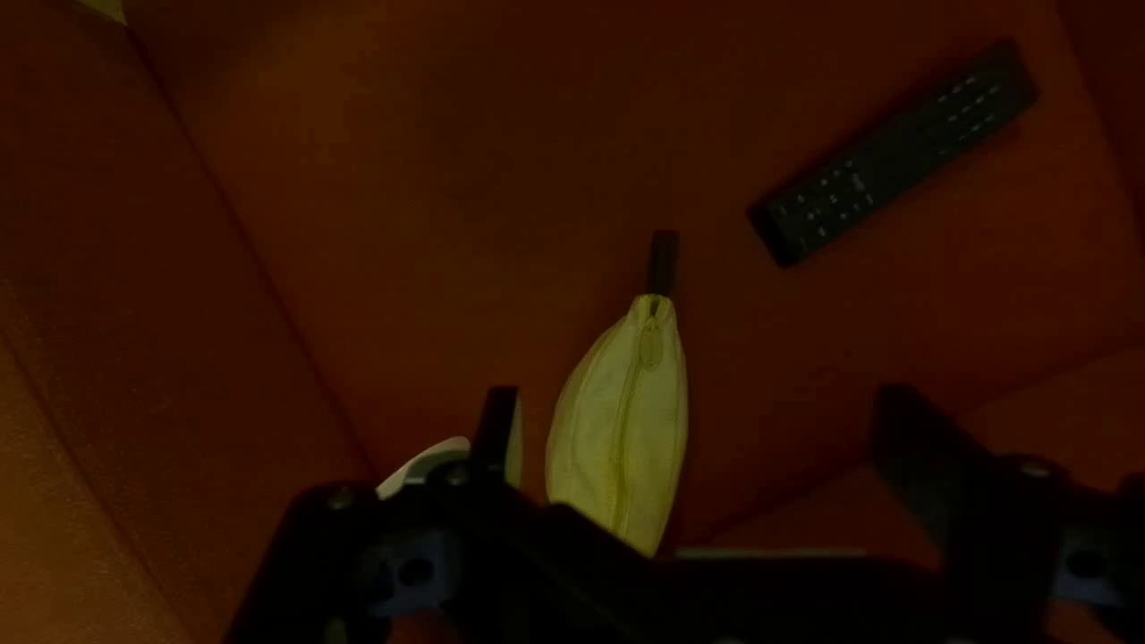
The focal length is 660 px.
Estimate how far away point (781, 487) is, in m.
0.45
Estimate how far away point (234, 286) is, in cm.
40.8
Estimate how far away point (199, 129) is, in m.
0.44
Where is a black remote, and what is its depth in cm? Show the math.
Pixel: (960, 113)
Opposite edges: (878, 127), (916, 184)
Size in pixels = sqrt((916 - 878)**2 + (184 - 127)**2) = 69 px
Real size ~ 4.3 cm
Depth = focal length * real size / size in pixels = 660 * 4.3 / 69 = 41.1 cm
